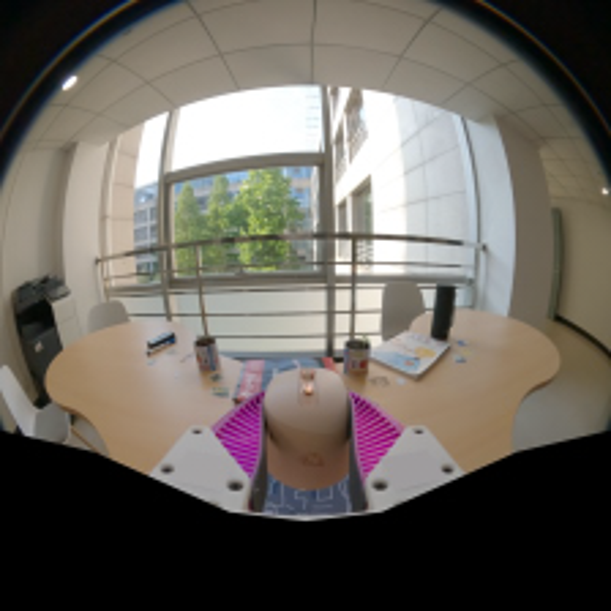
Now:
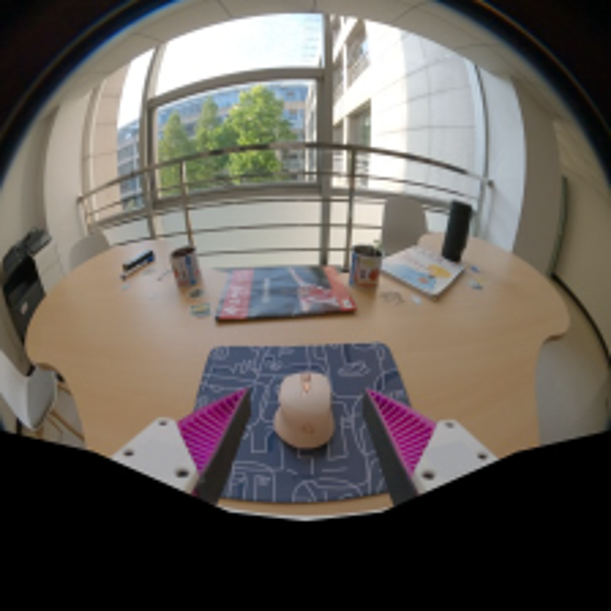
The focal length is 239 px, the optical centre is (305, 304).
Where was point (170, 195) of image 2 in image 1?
[185, 276]
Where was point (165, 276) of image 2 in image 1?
[187, 359]
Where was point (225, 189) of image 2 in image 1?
[236, 276]
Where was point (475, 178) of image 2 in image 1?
[470, 246]
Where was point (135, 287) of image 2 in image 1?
[159, 365]
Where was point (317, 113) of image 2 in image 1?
[320, 199]
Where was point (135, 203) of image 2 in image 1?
[151, 277]
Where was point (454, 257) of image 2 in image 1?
[441, 336]
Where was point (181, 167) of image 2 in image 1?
[196, 251]
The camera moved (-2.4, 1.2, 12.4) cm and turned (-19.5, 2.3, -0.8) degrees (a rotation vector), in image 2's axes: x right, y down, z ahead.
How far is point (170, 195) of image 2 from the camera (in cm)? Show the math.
Match in image 1: (185, 276)
Lens distortion: too large to triangulate
Estimated depth: about 166.0 cm
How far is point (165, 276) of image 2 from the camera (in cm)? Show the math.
Match in image 1: (187, 359)
Lens distortion: too large to triangulate
Estimated depth: about 60.6 cm
